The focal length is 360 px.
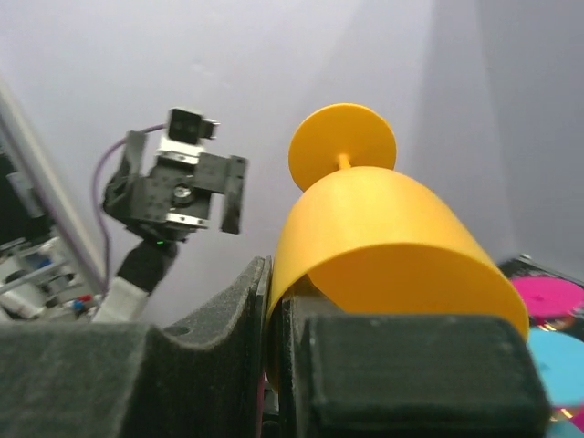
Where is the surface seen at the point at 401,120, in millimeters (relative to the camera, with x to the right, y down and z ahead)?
(259, -243, 856)

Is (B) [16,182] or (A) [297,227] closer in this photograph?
(A) [297,227]

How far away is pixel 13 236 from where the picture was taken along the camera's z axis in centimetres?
81.4

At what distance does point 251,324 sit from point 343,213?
4.3 cm

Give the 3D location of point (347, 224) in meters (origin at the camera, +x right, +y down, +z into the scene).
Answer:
(0.016, 0.000, 0.105)

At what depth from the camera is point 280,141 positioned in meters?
0.815

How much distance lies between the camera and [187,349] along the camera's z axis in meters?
0.043

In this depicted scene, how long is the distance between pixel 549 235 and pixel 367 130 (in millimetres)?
890

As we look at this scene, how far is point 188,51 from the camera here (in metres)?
0.735

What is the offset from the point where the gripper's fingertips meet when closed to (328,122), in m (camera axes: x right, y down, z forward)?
(0.031, -0.081, 0.081)

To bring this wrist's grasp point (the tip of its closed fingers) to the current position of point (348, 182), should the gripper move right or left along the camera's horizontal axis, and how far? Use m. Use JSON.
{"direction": "right", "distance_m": 0.029}

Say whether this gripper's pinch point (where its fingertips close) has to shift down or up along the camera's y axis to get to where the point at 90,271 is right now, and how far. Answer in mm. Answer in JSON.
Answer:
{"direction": "down", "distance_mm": 89}

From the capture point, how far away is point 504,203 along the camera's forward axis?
967 millimetres

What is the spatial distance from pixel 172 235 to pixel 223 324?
44.0 centimetres

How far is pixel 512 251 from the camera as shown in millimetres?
1012

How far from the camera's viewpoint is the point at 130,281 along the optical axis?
1.621ft

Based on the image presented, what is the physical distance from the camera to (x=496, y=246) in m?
0.997

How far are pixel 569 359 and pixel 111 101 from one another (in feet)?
2.682

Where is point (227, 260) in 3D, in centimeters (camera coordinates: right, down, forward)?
(-15.5, 9.1, 85.6)

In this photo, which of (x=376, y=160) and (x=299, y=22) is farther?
(x=299, y=22)

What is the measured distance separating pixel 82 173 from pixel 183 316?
1.290ft

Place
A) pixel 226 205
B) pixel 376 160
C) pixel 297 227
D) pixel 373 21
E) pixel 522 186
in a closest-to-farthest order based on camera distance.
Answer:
pixel 297 227, pixel 376 160, pixel 226 205, pixel 373 21, pixel 522 186

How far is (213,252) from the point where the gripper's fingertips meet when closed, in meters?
0.721

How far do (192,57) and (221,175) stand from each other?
43.7 centimetres

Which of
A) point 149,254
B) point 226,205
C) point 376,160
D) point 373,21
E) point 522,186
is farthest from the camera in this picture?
point 522,186

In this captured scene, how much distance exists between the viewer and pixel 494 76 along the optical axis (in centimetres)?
87.3

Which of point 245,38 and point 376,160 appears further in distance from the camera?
point 245,38
